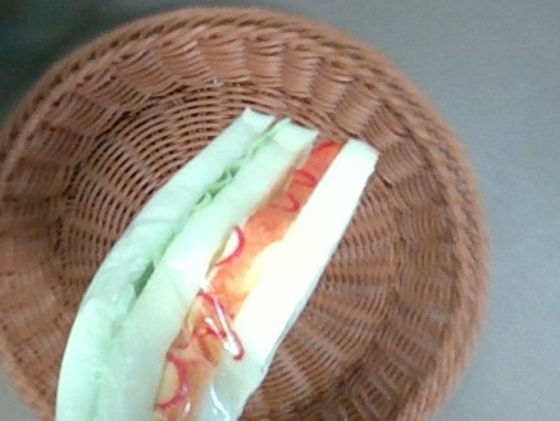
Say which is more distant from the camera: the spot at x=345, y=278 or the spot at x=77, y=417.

The spot at x=345, y=278

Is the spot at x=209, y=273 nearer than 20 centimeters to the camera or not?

Yes

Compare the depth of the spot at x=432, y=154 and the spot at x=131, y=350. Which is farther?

The spot at x=432, y=154

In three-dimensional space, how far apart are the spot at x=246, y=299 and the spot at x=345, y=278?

23.2 centimeters

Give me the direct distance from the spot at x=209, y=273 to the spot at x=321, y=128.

22.7 centimeters

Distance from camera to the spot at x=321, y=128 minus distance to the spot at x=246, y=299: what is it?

21.3 centimeters

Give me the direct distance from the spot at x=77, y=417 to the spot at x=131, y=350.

1.9 centimeters

